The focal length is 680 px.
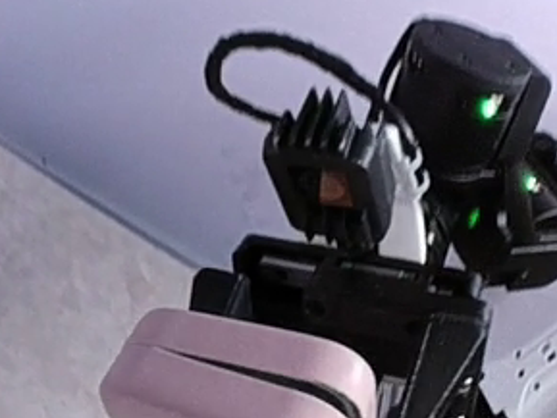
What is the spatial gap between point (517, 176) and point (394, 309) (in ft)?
0.360

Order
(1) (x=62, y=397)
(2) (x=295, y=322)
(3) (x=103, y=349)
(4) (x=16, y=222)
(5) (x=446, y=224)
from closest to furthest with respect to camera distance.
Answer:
(2) (x=295, y=322) → (5) (x=446, y=224) → (1) (x=62, y=397) → (3) (x=103, y=349) → (4) (x=16, y=222)

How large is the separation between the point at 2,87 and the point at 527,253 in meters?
0.667

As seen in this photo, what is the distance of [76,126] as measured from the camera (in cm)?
78.5

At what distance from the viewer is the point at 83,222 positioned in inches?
27.62

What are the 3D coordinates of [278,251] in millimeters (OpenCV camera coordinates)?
(0, 17, 279)

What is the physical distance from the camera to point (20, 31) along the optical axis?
743 millimetres

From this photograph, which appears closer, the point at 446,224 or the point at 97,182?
the point at 446,224

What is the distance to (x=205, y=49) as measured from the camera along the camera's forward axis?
2.322 ft

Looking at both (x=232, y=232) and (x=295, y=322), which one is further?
(x=232, y=232)

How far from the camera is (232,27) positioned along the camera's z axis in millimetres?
694

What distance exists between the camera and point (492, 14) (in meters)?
0.632

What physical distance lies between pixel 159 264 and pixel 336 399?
0.578m

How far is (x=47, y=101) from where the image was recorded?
30.57 inches

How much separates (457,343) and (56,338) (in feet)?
1.432

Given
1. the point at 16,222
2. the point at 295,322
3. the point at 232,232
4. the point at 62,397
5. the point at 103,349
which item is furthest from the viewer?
the point at 232,232

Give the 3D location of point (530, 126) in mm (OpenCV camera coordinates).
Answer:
(117, -36, 299)

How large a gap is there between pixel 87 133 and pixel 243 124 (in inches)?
7.66

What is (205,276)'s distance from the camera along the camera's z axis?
0.867 ft

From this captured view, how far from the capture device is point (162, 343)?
168 mm

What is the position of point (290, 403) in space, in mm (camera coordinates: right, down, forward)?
(3, 44, 152)

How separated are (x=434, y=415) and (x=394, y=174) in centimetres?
7.9

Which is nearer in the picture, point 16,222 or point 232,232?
point 16,222
